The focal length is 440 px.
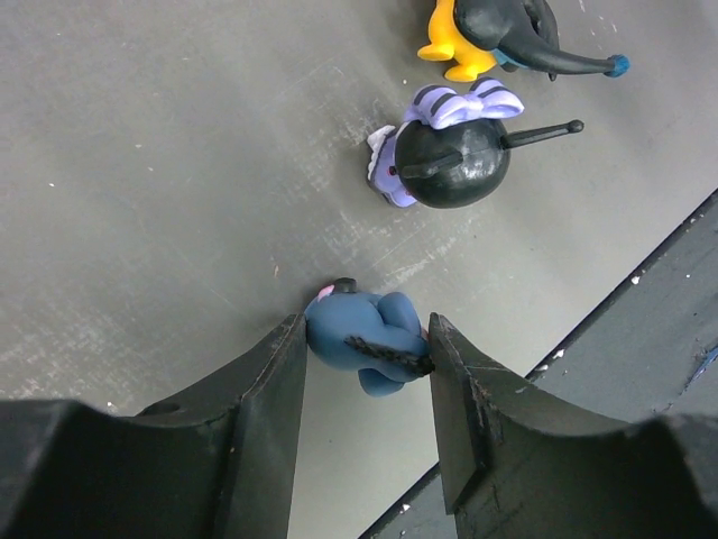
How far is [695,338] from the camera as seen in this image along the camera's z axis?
0.716 feet

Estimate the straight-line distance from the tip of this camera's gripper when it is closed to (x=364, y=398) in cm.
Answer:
3.6

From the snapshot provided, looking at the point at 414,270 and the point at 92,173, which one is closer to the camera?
the point at 92,173

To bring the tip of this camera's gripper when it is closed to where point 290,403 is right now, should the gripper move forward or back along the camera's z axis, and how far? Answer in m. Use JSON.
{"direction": "back", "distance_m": 0.035}

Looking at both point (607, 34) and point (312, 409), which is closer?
point (312, 409)

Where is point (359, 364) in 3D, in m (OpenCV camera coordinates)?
(-0.002, 0.028, 0.132)

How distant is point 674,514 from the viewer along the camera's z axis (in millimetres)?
34

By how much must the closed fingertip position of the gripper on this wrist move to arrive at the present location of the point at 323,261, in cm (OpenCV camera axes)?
(-1.6, -2.3, 1.2)

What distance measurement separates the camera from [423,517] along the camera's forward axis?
179mm

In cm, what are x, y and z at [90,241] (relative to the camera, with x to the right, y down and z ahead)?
(-8.7, -0.9, 13.8)

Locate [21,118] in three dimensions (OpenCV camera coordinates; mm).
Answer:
(-103, -46, 130)

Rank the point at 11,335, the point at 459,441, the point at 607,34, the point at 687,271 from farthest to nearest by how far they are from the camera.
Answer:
the point at 687,271
the point at 607,34
the point at 11,335
the point at 459,441

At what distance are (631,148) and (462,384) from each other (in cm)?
17.2

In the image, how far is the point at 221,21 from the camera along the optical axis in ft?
0.478

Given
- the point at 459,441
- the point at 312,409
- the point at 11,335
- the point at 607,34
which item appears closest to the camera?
the point at 459,441

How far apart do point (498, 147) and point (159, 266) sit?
0.114 meters

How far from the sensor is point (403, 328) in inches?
5.35

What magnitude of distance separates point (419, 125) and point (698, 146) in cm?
17.4

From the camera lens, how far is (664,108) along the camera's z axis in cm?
20.7

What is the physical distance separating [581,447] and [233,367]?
7.4 centimetres

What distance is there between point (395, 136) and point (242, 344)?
0.291 ft

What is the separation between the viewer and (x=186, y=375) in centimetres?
14.9

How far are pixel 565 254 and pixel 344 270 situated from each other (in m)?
0.102

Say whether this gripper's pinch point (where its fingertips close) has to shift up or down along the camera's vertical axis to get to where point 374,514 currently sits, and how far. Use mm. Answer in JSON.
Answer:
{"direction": "down", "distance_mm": 78}

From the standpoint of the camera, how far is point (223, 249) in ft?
0.493

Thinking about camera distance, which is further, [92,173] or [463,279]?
[463,279]

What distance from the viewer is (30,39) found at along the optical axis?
0.426 ft
